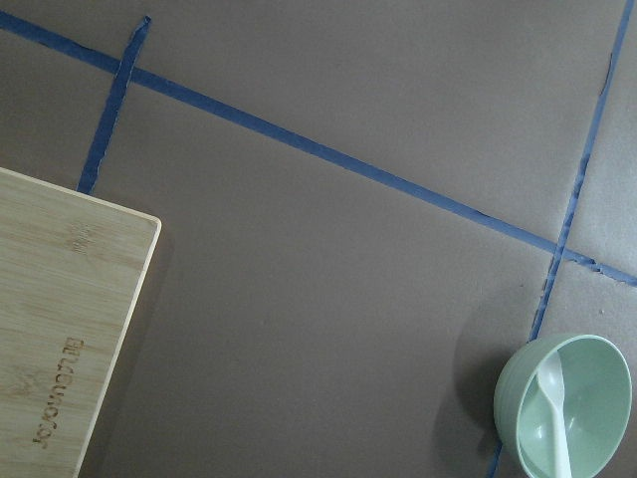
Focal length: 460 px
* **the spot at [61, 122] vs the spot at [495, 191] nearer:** The spot at [61, 122]
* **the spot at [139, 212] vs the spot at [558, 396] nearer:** The spot at [139, 212]
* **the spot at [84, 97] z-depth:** 288 mm
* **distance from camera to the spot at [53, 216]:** 280 mm
